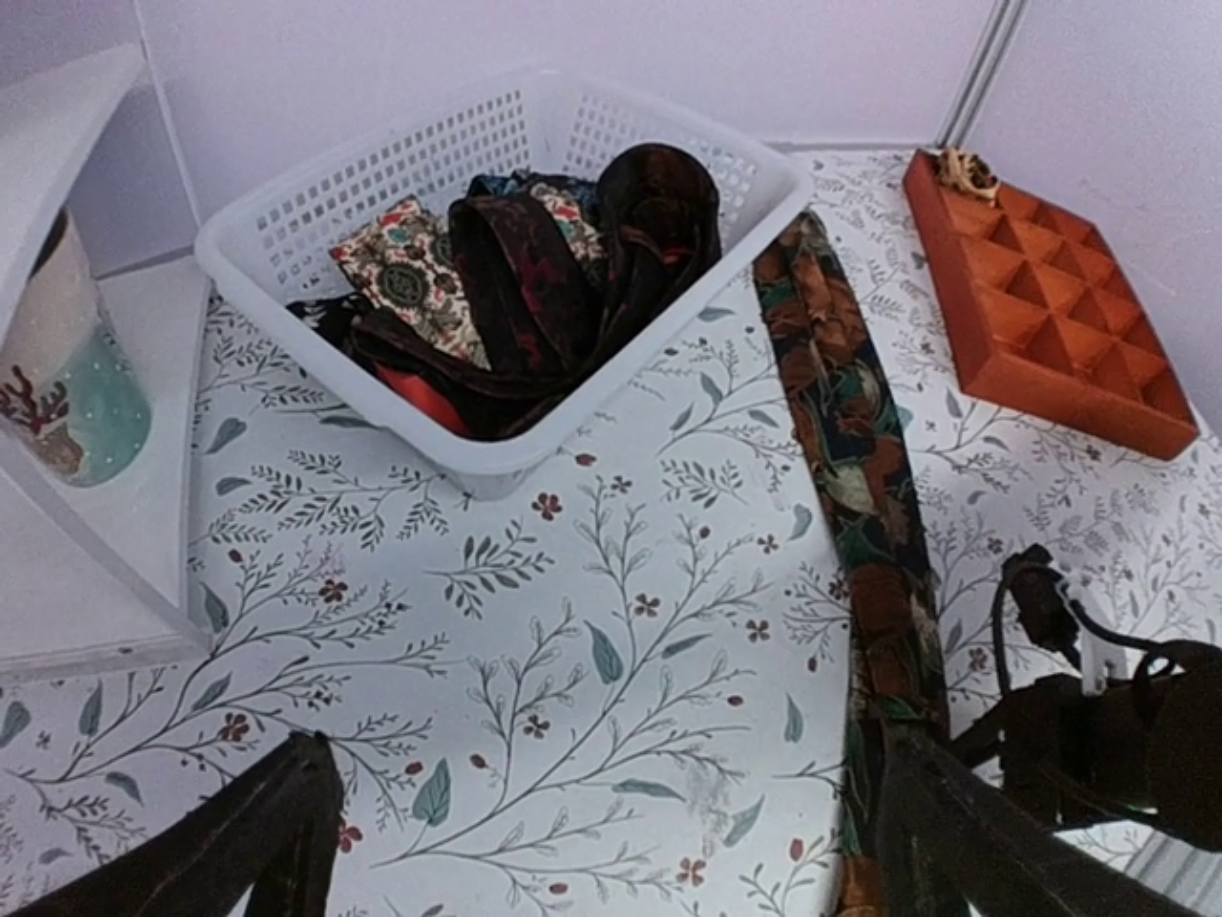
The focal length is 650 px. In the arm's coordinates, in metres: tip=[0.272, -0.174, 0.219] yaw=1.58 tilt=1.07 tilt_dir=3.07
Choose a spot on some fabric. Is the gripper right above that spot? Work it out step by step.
Fabric: pixel (837, 392)
Spot straight below the gripper: (542, 829)
Error right in the image ≈ 0.184 m
Error up in the image ≈ 0.263 m
Image right, in the arm's axes = (cos(yaw), sin(yaw)) = (cos(1.58), sin(1.58)) = (-0.009, 1.000)
Image up, in the arm's axes = (-sin(yaw), cos(yaw)) = (-1.000, -0.009)
Move = error right × image right + error up × image up = 0.184 × (-0.009, 1.000) + 0.263 × (-1.000, -0.009) = (-0.265, 0.182) m
New position = tip + move = (0.272, -0.174) + (-0.265, 0.182) = (0.007, 0.008) m
Length of the move = √((-0.265)² + 0.182²) = 0.321 m
Lined up (within 0.02 m)? 0.321 ≥ 0.02, so no
